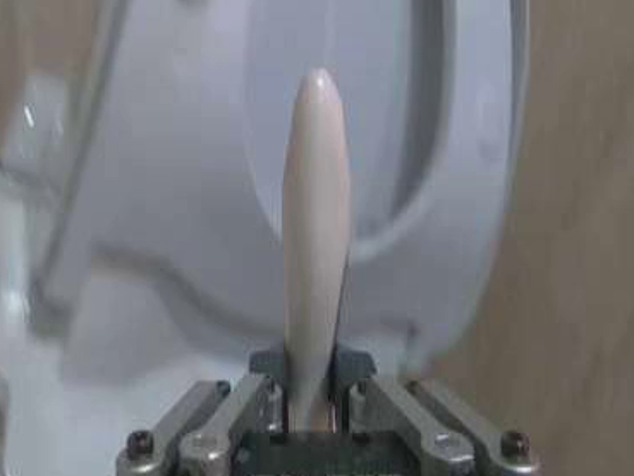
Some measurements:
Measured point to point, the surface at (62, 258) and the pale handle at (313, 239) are 269 mm apart.
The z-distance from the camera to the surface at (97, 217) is 378 mm.
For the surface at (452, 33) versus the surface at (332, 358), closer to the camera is the surface at (332, 358).
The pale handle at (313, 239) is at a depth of 180 mm.
